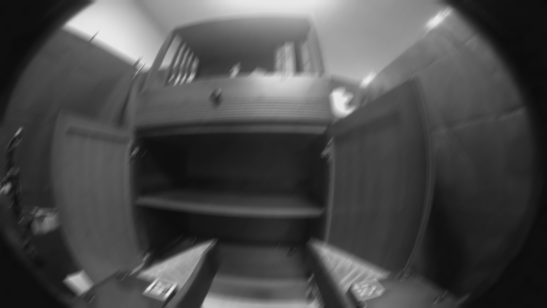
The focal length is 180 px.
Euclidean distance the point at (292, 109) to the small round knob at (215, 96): 185 millimetres
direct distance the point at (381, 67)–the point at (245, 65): 1082 millimetres
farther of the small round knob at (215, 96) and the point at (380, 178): The small round knob at (215, 96)
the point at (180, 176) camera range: 675 millimetres
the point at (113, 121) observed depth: 770 millimetres
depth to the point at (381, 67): 1091 millimetres
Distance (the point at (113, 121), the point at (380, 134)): 1272 millimetres
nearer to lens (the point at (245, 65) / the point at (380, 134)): The point at (380, 134)
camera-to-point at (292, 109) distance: 406 millimetres
